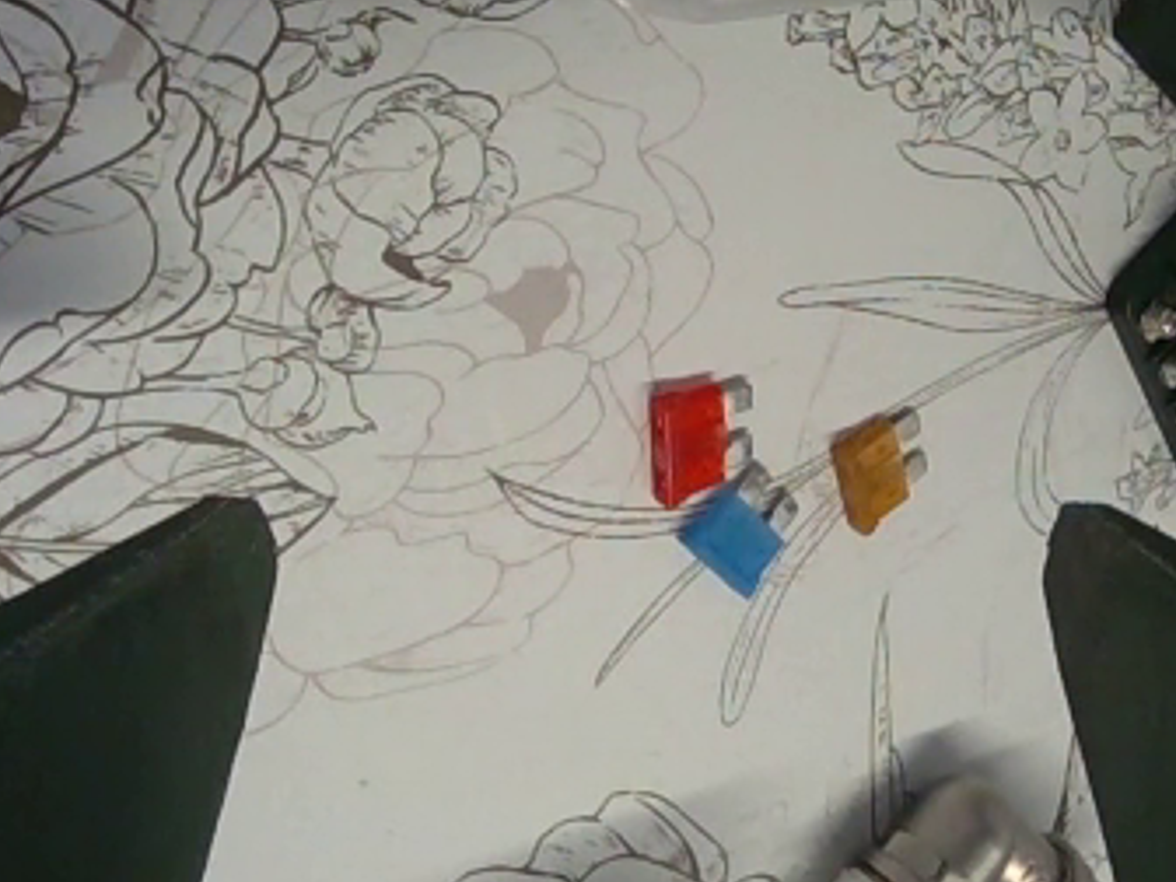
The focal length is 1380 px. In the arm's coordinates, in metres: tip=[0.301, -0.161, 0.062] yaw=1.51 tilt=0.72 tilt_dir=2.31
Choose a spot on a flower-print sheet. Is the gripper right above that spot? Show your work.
Flower-print sheet: pixel (110, 103)
Where the gripper would land: (410, 356)
Gap right in the picture ≈ -0.034 m
Gap up in the picture ≈ 0.040 m
Picture right, in the arm's axes = (cos(yaw), sin(yaw)) = (cos(1.51), sin(1.51)) = (0.061, 0.998)
Picture up, in the arm's axes = (-sin(yaw), cos(yaw)) = (-0.998, 0.061)
Move = gap right × picture right + gap up × picture up = -0.034 × (0.061, 0.998) + 0.040 × (-0.998, 0.061) = (-0.042, -0.031) m
New position = tip + move = (0.301, -0.161) + (-0.042, -0.031) = (0.259, -0.192) m
Distance to move = √((-0.042)² + (-0.031)²) = 0.052 m
Lined up (within 0.02 m)? 0.052 ≥ 0.02, so no
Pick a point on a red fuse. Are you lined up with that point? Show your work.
Red fuse: pixel (701, 446)
Where the gripper would land: (410, 356)
Gap right in the picture ≈ 0.048 m
Gap up in the picture ≈ -0.025 m
Picture right, in the arm's axes = (cos(yaw), sin(yaw)) = (cos(1.51), sin(1.51)) = (0.061, 0.998)
Picture up, in the arm's axes = (-sin(yaw), cos(yaw)) = (-0.998, 0.061)
Move = gap right × picture right + gap up × picture up = 0.048 × (0.061, 0.998) + (-0.025) × (-0.998, 0.061) = (0.028, 0.046) m
New position = tip + move = (0.301, -0.161) + (0.028, 0.046) = (0.329, -0.115) m
Distance to move = √(0.028² + 0.046²) = 0.054 m
Lined up (within 0.02 m)? 0.054 ≥ 0.02, so no
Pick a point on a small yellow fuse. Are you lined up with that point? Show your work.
Small yellow fuse: pixel (880, 470)
Where the gripper would land: (410, 356)
Gap right in the picture ≈ 0.088 m
Gap up in the picture ≈ -0.040 m
Picture right, in the arm's axes = (cos(yaw), sin(yaw)) = (cos(1.51), sin(1.51)) = (0.061, 0.998)
Picture up, in the arm's axes = (-sin(yaw), cos(yaw)) = (-0.998, 0.061)
Move = gap right × picture right + gap up × picture up = 0.088 × (0.061, 0.998) + (-0.040) × (-0.998, 0.061) = (0.045, 0.085) m
New position = tip + move = (0.301, -0.161) + (0.045, 0.085) = (0.346, -0.076) m
Distance to move = √(0.045² + 0.085²) = 0.096 m
Lined up (within 0.02 m)? 0.096 ≥ 0.02, so no
